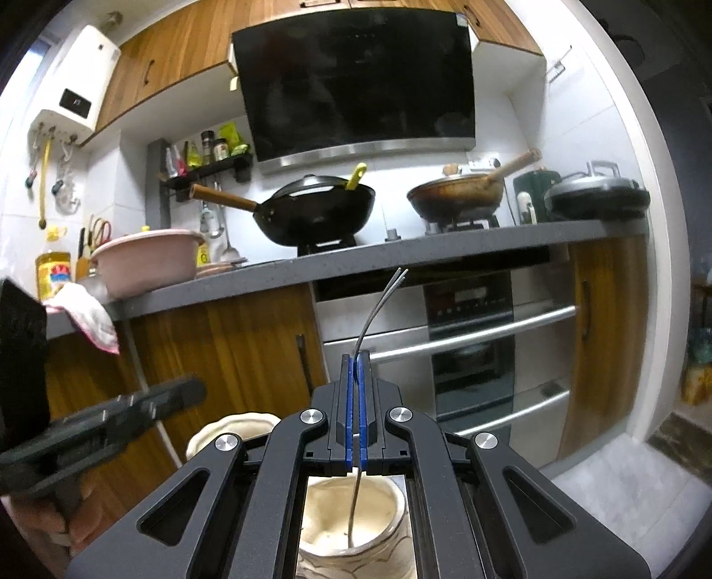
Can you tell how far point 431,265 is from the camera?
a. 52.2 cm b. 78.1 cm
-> a
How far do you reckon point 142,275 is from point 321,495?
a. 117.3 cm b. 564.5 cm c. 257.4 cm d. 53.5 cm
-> d
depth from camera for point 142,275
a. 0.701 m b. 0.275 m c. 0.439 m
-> c
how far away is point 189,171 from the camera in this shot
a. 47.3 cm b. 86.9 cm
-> b
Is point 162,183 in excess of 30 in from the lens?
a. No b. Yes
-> b
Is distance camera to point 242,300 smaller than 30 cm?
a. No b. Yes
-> a
